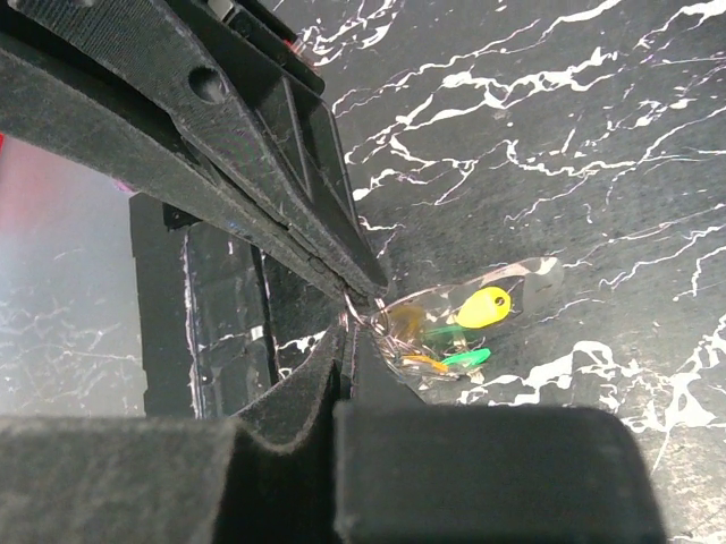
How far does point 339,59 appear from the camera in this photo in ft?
1.359

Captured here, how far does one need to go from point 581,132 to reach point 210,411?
329 mm

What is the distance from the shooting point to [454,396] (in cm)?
30.5

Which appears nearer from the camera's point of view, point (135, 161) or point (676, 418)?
point (135, 161)

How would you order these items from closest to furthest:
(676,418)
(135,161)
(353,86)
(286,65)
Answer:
1. (135,161)
2. (286,65)
3. (676,418)
4. (353,86)

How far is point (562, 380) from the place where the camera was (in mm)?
282

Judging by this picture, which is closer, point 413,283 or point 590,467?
point 590,467

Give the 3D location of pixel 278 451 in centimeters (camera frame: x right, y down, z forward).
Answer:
(-0.8, 1.6, 4.4)

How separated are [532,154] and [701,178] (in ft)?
0.322

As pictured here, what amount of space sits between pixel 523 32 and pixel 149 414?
1.339ft

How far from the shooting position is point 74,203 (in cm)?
50.8

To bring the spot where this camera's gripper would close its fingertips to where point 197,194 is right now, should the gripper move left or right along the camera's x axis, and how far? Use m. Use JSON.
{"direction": "left", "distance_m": 0.042}

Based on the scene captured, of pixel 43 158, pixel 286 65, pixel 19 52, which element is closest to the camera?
pixel 19 52

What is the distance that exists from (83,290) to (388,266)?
0.307m

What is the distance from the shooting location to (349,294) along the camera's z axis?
0.518 feet

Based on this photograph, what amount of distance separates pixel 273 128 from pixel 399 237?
0.637 ft

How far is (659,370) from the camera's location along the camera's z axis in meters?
0.264

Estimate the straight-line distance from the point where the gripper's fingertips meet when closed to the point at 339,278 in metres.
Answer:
0.019

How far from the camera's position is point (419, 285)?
0.334m

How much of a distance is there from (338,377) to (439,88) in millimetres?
306

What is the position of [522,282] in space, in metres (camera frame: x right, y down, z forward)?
(0.100, 0.007, 0.306)

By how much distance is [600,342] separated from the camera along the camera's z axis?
0.279m

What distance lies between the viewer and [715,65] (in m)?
0.293

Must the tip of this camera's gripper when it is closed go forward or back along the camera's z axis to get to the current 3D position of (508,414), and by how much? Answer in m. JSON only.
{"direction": "back", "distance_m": 0.116}

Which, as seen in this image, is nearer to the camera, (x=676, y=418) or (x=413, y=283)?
(x=676, y=418)

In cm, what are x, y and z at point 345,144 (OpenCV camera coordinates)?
(-1.4, -10.0, 38.8)

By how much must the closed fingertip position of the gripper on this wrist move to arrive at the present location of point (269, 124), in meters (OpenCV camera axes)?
(-0.026, -0.068, 0.015)
